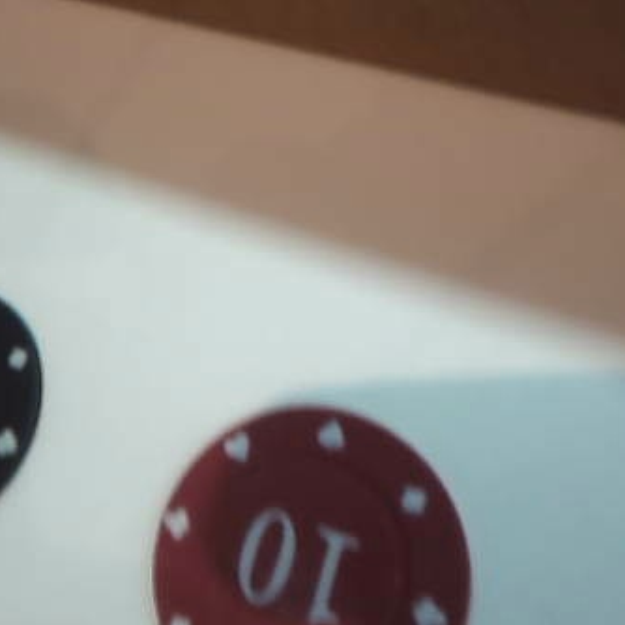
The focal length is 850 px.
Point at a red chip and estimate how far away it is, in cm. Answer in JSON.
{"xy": [315, 562], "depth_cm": 10.4}
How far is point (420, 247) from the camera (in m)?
0.113
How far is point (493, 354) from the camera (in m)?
0.105
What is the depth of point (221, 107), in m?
0.131
